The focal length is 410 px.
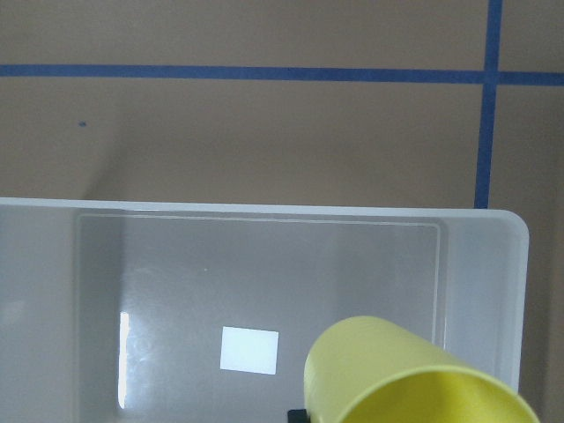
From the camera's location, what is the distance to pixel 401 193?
0.314 metres

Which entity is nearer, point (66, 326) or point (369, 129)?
point (369, 129)

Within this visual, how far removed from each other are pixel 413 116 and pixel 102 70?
0.819 ft

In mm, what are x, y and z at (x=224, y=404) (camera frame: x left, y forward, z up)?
(48, 335, -156)

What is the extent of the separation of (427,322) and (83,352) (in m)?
0.283

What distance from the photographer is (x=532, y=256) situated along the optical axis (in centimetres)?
30.7

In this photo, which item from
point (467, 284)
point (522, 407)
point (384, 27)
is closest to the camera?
point (522, 407)

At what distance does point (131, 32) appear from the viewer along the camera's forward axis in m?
0.328

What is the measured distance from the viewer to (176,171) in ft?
1.084

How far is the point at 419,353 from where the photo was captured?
152mm

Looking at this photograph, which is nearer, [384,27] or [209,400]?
[384,27]

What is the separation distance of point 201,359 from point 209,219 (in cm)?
11.5

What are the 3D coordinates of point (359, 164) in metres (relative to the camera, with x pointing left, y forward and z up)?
(-0.059, 0.316, 0.038)

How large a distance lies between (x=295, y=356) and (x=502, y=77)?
264 mm

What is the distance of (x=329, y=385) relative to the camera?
0.150 m

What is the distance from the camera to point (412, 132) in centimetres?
31.1

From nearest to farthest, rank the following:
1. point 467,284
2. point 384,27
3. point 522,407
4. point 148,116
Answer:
point 522,407
point 467,284
point 384,27
point 148,116

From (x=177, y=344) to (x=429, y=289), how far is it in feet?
0.675

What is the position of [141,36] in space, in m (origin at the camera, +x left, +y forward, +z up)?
(0.113, 0.327, 0.142)

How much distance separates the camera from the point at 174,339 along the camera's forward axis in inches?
13.23

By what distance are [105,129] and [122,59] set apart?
2.26 inches

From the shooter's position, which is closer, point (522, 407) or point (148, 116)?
point (522, 407)

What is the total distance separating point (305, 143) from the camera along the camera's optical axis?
1.047ft
